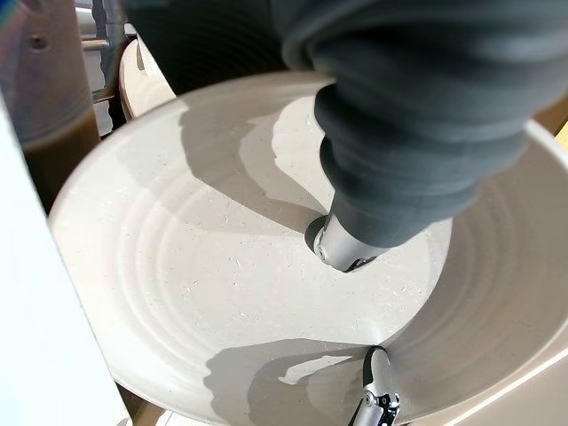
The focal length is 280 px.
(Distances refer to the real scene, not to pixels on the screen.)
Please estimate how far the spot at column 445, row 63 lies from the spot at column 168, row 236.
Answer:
The distance separating the spot at column 445, row 63 and the spot at column 168, row 236 is roughly 12.8 cm.
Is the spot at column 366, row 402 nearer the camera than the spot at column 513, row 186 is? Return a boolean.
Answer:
false
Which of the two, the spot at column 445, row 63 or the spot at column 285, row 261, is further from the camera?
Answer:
Between the spot at column 445, row 63 and the spot at column 285, row 261, the one lying at greater depth is the spot at column 285, row 261.
